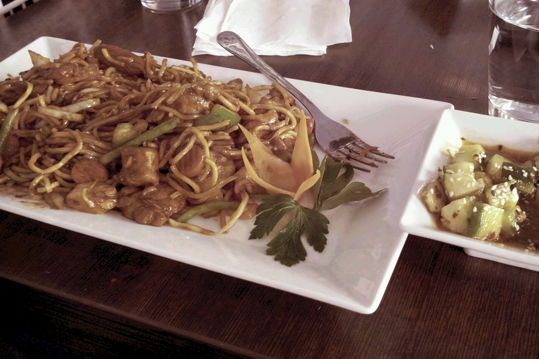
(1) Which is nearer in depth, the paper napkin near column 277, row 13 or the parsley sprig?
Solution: The parsley sprig.
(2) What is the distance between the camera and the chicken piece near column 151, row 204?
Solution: 452 millimeters.
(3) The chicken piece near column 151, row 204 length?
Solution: 47 millimeters.
